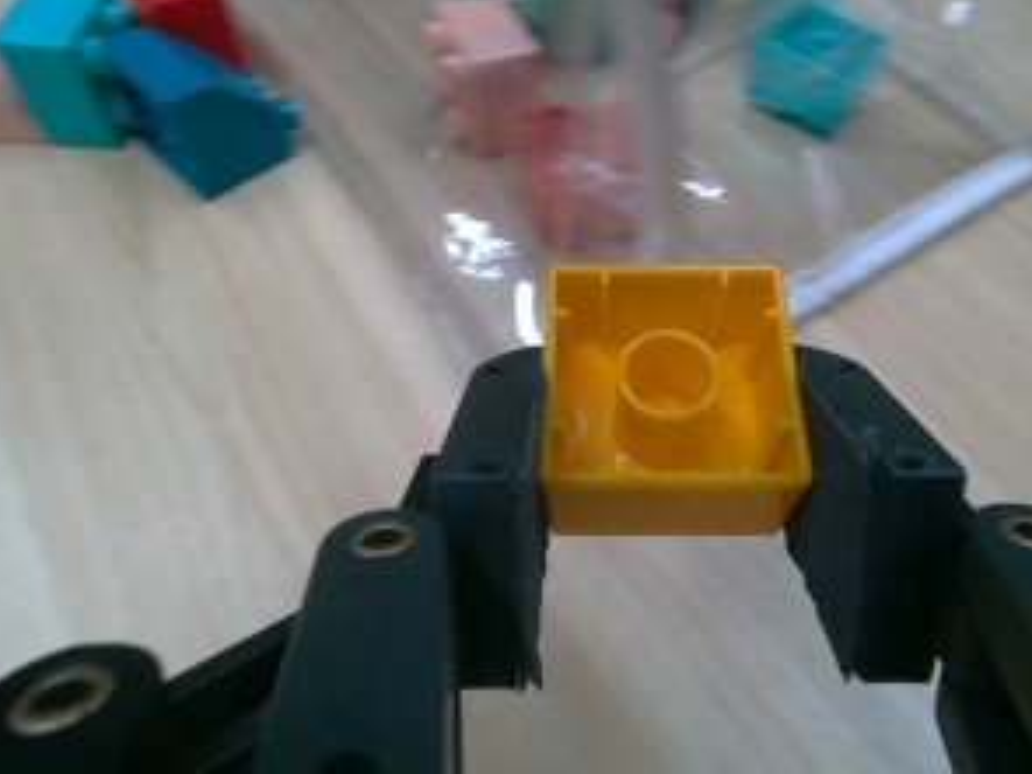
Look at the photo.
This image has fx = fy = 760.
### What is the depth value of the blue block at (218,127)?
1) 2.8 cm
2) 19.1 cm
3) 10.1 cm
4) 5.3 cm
2

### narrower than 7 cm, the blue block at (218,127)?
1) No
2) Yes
2

